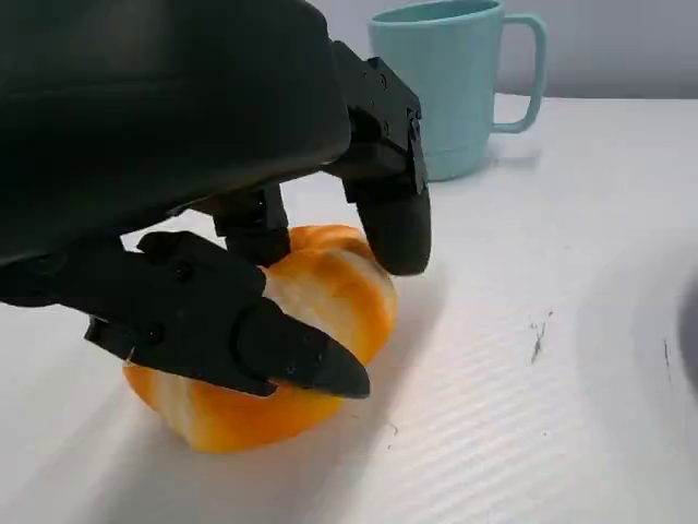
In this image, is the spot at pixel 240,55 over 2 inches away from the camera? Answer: Yes.
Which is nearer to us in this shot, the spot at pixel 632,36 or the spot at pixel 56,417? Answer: The spot at pixel 56,417, I think.
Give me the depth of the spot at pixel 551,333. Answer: About 6.9 inches from the camera.
